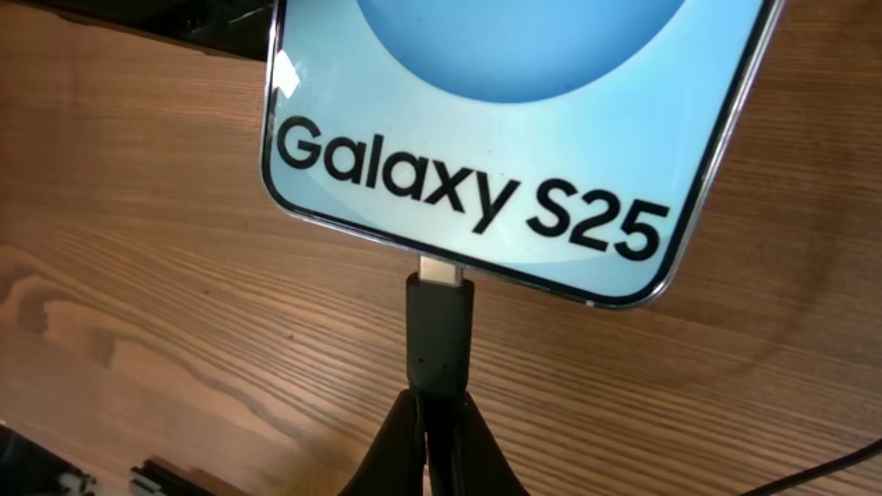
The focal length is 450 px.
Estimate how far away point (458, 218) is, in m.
0.07
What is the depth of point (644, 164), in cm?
6.4
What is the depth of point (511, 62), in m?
0.06
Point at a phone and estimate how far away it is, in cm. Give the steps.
Location: (498, 131)
Opposite edges: (262, 153), (721, 153)
Apparent size = 721 − 262 = 459 px
Physical size ≈ 7.1 cm
Distance from the camera = focal length × physical size / apparent size = 450 × 7.1 / 459 = 7.0 cm
